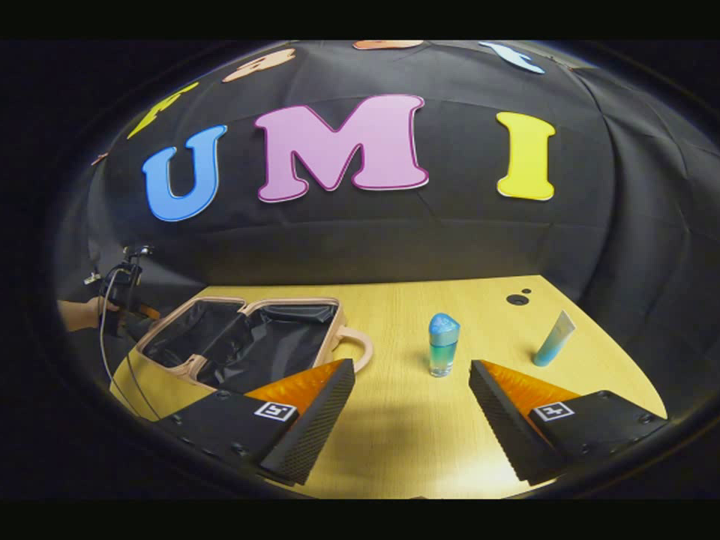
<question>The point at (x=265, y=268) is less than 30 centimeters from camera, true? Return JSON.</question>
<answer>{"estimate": false}</answer>
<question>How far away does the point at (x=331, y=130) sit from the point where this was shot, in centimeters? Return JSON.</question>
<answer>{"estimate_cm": 37.5}</answer>
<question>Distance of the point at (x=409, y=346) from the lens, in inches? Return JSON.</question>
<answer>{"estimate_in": 14.5}</answer>
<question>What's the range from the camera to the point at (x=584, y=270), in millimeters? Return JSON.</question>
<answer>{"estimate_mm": 476}</answer>
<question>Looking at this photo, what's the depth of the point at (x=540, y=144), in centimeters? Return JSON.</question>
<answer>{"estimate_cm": 30.9}</answer>
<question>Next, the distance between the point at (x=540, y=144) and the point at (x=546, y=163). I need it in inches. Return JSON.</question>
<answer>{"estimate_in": 2.5}</answer>
